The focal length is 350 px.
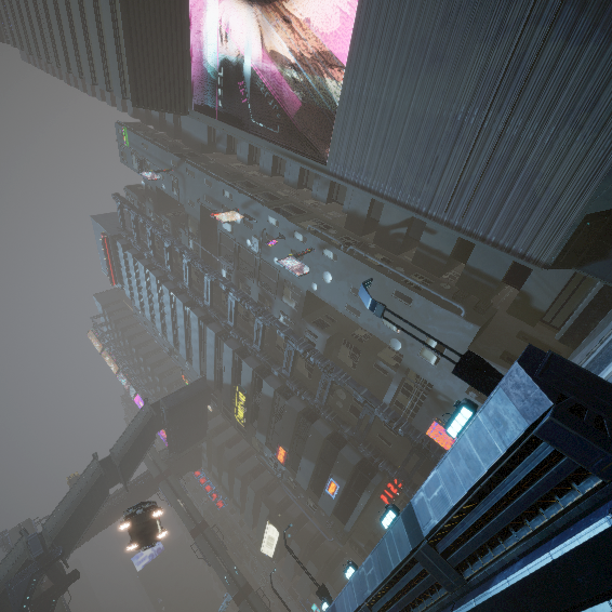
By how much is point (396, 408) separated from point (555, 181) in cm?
1805

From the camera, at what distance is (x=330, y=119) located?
41.4 meters

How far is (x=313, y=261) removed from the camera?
25750 millimetres

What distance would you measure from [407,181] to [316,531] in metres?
45.3

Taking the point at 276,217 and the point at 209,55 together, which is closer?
the point at 276,217

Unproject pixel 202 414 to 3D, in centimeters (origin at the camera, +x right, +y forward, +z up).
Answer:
(-1346, 4432, -1411)

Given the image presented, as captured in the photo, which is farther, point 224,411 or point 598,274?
point 224,411

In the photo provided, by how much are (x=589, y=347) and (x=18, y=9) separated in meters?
59.4

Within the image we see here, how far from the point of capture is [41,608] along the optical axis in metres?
27.2

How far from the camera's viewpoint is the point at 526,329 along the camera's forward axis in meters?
22.4

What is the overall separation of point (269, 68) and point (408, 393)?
39087 millimetres

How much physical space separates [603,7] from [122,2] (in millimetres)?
27453

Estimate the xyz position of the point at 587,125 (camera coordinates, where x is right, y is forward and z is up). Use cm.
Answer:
(968, 1222, 619)

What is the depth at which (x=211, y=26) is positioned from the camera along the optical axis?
44747 millimetres

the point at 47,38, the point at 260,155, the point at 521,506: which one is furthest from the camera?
the point at 47,38

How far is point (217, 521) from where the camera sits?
6930 centimetres

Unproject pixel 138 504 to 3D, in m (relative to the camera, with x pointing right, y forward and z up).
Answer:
(-9.01, 18.25, -10.67)

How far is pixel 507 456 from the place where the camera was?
22.1ft

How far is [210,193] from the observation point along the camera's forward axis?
3197cm

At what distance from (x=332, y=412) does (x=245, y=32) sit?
44237 mm

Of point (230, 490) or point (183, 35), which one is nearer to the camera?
point (183, 35)

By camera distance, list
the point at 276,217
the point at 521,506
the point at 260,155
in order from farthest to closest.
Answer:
the point at 260,155 → the point at 276,217 → the point at 521,506

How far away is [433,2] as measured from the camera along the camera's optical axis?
14.1 m
